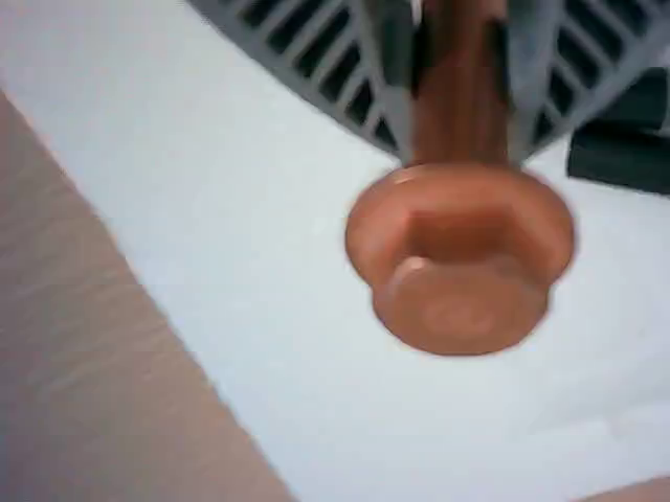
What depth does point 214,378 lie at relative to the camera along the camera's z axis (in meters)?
0.27

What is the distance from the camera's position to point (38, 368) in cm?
25.4

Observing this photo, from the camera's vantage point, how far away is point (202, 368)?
0.27 meters

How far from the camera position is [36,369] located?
253 millimetres
